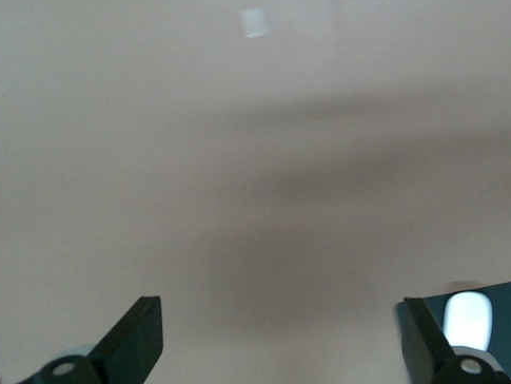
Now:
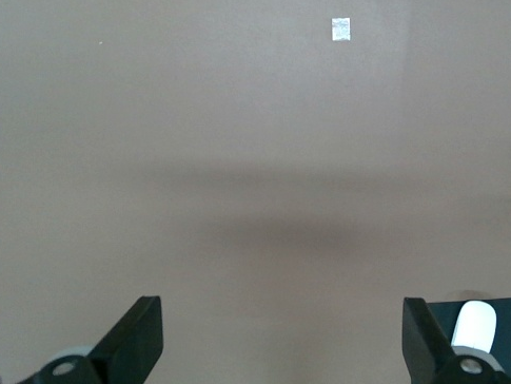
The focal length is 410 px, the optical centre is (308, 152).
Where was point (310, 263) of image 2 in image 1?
[277, 277]
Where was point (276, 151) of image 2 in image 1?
[214, 170]
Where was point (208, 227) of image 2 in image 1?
[163, 257]
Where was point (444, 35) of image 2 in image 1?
[375, 5]
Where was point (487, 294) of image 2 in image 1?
[478, 283]
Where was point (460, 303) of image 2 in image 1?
[447, 296]
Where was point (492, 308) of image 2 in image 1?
[485, 297]
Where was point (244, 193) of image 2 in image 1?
[192, 218]
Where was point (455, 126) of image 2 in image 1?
[408, 108]
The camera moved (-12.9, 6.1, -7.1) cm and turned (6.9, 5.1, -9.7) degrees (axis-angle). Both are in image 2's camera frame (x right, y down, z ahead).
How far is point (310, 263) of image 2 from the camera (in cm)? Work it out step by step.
Match in image 1: (277, 277)
Lens distortion: small
With the camera's turn undone = (277, 277) rotated by (-6.9, -5.1, 9.7) degrees = (212, 324)
Disparity in x = 212 - 310 = -98 px
Pixels from centre = 212 - 308 = -96 px
Depth = (focal length · move right - pixels from centre · move ahead) / disparity = (410 · (-12.9) - (-96) · (-7.1)) / (-98) = (-5289 - 681.6) / (-98) = -5970.6 / (-98) = 60.9 cm
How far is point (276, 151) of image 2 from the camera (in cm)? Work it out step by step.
Match in image 1: (214, 170)
Lens distortion: small
With the camera's turn undone = (214, 170) rotated by (-6.9, -5.1, 9.7) degrees = (168, 201)
Disparity in x = 168 - 276 = -108 px
Pixels from centre = 168 - 308 = -140 px
Depth = (focal length · move right - pixels from centre · move ahead) / disparity = (410 · (-12.9) - (-140) · (-7.1)) / (-108) = (-5289 - 994) / (-108) = -6283 / (-108) = 58.2 cm
